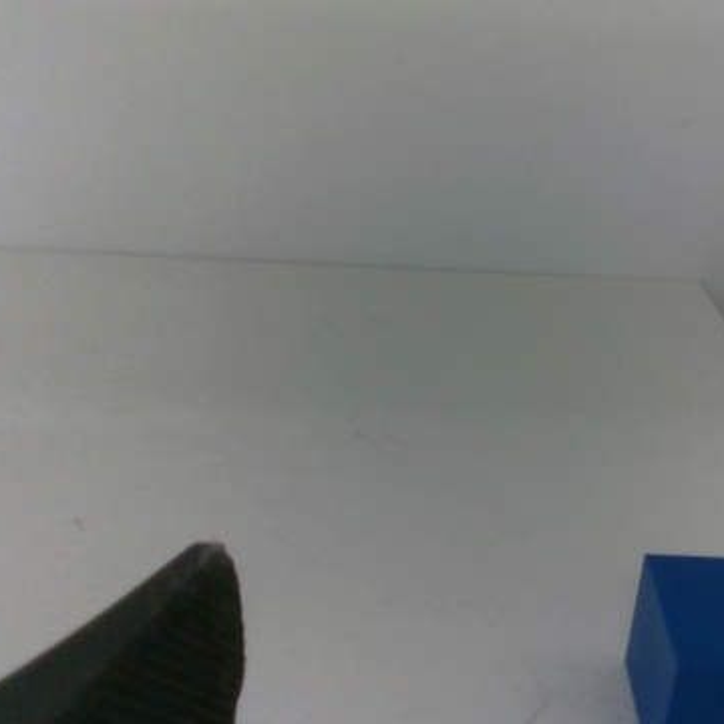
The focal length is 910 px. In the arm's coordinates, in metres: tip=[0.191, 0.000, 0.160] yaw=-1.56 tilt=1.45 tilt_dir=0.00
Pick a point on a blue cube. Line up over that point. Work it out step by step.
Blue cube: at (710, 632)
Going straight down, the gripper lands: below the picture
Error right in the picture: about 0.073 m
Error up in the picture: about 0.112 m
Picture right, in the arm's axes = (cos(yaw), sin(yaw)) = (cos(-1.56), sin(-1.56)) = (0.011, -1.000)
Picture up, in the arm's axes = (-sin(yaw), cos(yaw)) = (1.000, 0.011)
Move = error right * picture right + error up * picture up = 0.073 * (0.011, -1.000) + 0.112 * (1.000, 0.011) = (0.113, -0.072) m
Goal = tip + move = (0.191, 0.000) + (0.113, -0.072) = (0.304, -0.072) m
Length of the move = sqrt(0.113^2 + (-0.072)^2) = 0.134 m
Already lined up (within 0.02 m)? 0.134 >= 0.02, so no
